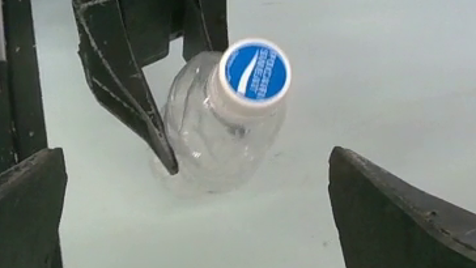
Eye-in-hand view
I'm curious how wide the white cap at (250, 80) is. [centimeters] Reply in plain English. -> I'd estimate 2.7 cm.
Checking: how far is the labelled bottle at (226, 100) from my camera right now in centimeters? Reply in plain English. -> Roughly 19.6 cm.
distance from the labelled bottle at (226, 100) to the white cap at (250, 80) in centimeters? Reply in plain English. -> I get 1.2 cm.
